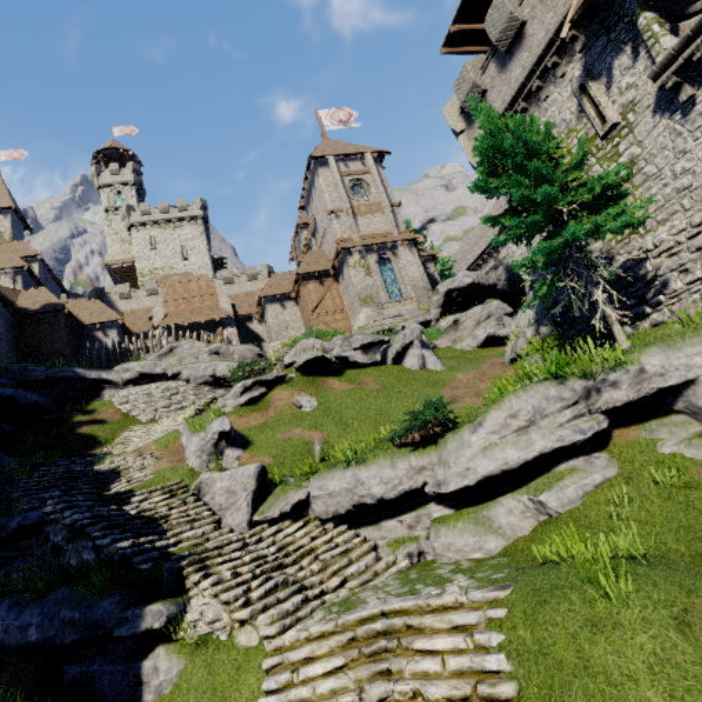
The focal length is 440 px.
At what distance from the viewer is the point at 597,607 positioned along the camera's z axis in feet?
18.2

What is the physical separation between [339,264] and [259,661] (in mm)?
30634

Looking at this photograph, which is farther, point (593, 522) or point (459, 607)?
point (593, 522)

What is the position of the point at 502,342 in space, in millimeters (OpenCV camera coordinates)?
(8900, -490, 27098)

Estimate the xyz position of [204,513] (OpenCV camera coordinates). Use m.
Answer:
(-4.27, 4.71, 12.50)

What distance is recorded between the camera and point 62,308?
29854 mm

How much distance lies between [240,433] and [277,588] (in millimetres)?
7939

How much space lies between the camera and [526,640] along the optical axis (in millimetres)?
5780

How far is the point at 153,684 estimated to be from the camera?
818cm

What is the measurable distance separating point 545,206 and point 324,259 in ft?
83.8

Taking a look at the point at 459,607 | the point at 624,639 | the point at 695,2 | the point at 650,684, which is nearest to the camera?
the point at 650,684

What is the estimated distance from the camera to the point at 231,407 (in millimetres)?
19303

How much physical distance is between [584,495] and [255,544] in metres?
7.62

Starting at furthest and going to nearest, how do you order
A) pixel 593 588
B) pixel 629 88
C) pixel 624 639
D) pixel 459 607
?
pixel 629 88 → pixel 459 607 → pixel 593 588 → pixel 624 639

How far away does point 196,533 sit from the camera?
11.6 meters

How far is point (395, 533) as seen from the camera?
36.1 ft

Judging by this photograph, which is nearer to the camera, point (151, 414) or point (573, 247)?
point (573, 247)

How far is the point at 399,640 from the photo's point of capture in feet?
22.8

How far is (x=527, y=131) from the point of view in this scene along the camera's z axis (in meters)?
14.9

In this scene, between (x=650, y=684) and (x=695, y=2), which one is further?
(x=695, y=2)

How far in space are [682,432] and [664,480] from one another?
4.95ft

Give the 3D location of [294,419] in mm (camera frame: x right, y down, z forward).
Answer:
(-2394, 2839, 18028)

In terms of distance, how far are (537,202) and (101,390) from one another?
23.2 metres
